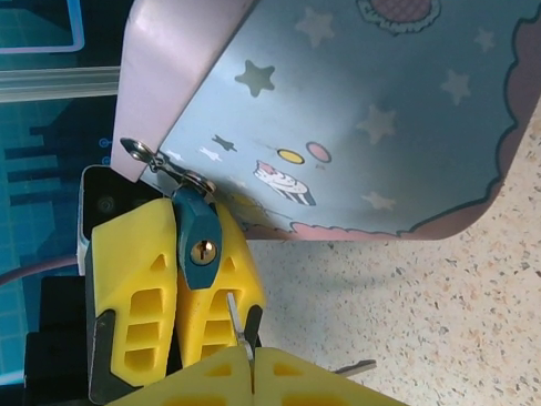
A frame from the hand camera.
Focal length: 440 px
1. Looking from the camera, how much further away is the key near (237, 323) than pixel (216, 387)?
7.7 centimeters
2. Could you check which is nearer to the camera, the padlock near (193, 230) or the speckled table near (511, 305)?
the padlock
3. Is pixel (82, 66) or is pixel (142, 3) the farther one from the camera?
pixel (82, 66)
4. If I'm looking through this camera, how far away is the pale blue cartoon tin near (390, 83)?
7.8 centimeters
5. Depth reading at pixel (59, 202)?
75.3 centimeters
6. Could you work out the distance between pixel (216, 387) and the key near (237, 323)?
7.8 centimeters
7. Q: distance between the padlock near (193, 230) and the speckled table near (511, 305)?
13.0 centimeters
